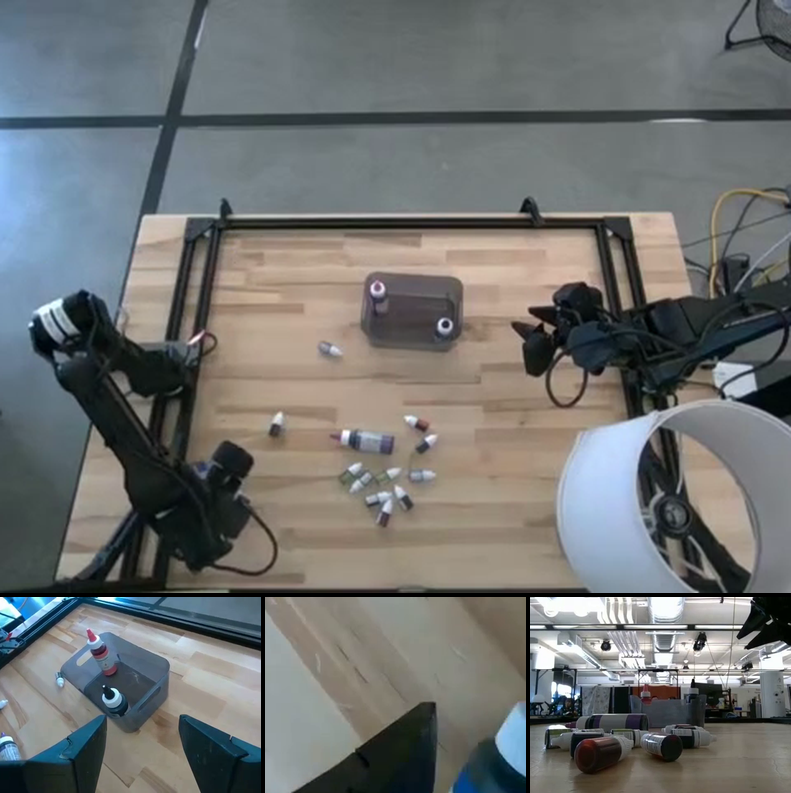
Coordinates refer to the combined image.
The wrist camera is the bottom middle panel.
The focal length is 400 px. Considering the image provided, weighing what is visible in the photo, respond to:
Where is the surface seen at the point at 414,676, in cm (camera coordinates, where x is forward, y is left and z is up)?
(14.2, -0.7, 0.7)

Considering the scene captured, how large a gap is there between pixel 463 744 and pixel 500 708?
0.020 meters

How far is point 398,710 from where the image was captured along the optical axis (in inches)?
5.86

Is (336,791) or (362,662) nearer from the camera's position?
(336,791)

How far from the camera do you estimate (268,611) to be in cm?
14.1

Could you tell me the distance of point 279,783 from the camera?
17.0 centimetres

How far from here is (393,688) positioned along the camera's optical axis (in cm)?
14.6

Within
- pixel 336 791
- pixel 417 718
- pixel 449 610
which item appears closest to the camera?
pixel 336 791

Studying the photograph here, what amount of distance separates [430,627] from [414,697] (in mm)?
27

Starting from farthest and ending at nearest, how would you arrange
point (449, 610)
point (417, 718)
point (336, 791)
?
1. point (449, 610)
2. point (417, 718)
3. point (336, 791)

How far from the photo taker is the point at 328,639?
0.465 ft

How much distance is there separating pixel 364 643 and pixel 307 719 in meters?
0.037

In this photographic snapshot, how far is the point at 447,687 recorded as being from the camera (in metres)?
0.142

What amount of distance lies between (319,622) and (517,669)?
70 mm

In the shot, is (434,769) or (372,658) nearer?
(434,769)

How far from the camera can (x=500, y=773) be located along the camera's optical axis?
4.69 inches

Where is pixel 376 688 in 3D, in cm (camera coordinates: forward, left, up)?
(14.7, 0.6, 0.2)

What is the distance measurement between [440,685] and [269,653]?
2.37 inches

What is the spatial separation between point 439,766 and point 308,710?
2.07 inches

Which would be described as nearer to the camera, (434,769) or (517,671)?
(434,769)

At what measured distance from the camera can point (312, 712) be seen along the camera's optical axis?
0.507 feet

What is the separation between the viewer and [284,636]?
0.144 metres

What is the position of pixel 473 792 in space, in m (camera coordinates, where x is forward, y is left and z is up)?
(0.123, -0.024, -0.030)
